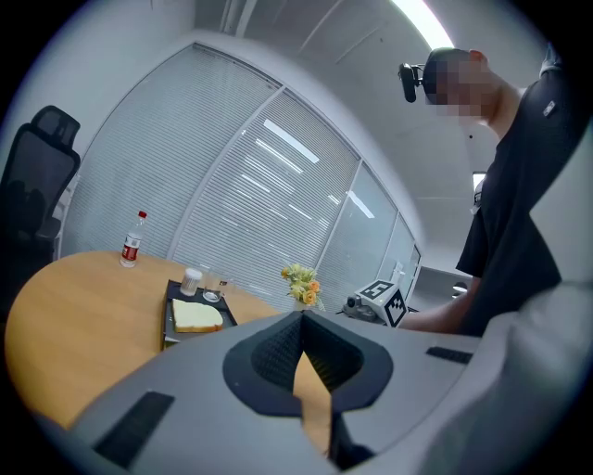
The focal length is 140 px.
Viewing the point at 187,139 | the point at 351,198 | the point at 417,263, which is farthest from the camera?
the point at 417,263

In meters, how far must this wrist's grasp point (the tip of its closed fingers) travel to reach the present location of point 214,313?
0.39

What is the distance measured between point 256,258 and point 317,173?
0.88m

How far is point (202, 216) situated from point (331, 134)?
54.19 inches

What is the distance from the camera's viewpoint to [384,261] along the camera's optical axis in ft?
6.12

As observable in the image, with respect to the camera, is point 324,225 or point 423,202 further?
point 423,202

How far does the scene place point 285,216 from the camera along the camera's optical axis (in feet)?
3.56

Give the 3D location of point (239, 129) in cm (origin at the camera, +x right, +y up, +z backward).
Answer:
(-43.1, 79.6, -82.8)

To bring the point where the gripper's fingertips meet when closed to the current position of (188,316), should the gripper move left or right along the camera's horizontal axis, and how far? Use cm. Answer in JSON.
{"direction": "left", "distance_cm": 28.7}

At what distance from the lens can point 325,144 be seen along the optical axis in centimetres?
118.3

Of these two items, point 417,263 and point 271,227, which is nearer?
point 271,227

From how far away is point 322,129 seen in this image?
1.16 metres

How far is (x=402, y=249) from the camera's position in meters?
2.14

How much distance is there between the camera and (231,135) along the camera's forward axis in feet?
2.68

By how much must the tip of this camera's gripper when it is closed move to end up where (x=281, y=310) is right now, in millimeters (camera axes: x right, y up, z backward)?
(-162, -593, -1055)

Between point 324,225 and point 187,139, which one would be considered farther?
point 324,225

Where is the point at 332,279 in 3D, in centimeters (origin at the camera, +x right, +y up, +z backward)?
(35.0, -43.2, -139.8)

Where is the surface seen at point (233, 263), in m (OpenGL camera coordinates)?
(-0.466, -0.178, -0.936)

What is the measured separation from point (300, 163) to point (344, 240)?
859 mm

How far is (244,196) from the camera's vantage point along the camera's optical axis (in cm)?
92.3

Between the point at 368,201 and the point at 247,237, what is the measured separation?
139.9 centimetres

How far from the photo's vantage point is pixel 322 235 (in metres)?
1.27

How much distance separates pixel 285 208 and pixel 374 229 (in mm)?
1228

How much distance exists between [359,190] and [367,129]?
0.92 m

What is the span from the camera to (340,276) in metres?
1.45

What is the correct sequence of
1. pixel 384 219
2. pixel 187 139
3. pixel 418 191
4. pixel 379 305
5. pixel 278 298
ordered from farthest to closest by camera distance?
pixel 418 191, pixel 384 219, pixel 278 298, pixel 187 139, pixel 379 305

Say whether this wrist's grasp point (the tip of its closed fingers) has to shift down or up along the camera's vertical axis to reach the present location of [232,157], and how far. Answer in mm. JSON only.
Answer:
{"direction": "up", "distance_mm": 619}
